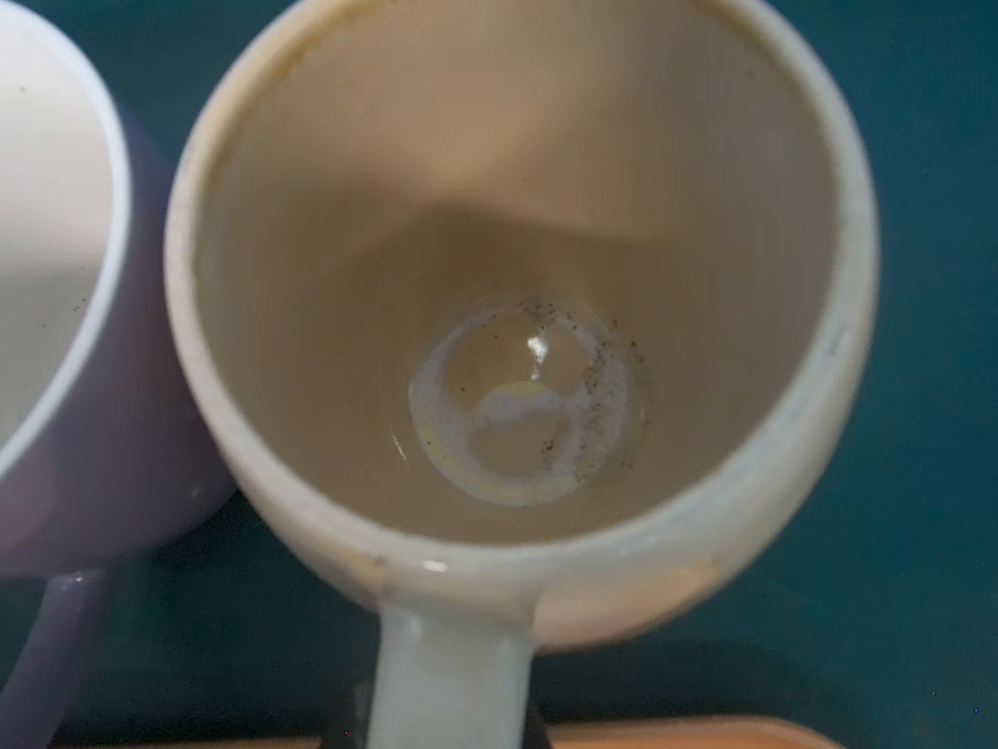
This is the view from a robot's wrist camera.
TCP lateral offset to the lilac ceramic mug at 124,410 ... left 4.4 cm
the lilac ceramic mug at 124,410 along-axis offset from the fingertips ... 1.3 cm
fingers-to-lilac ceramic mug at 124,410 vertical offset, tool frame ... up 3.9 cm
